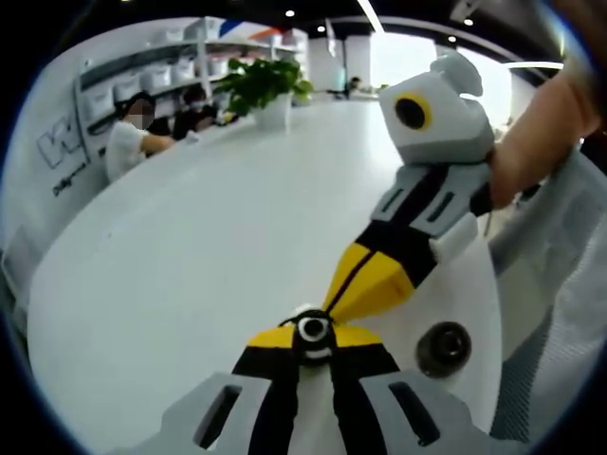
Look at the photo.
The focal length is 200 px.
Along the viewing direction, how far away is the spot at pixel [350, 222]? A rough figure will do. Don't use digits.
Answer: two hundred thirty-two millimetres
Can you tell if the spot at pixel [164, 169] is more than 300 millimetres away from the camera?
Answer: yes
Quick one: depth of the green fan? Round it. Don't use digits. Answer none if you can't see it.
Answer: none
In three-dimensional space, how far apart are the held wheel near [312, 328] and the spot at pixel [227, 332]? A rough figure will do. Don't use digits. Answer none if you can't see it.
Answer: seventy-two millimetres
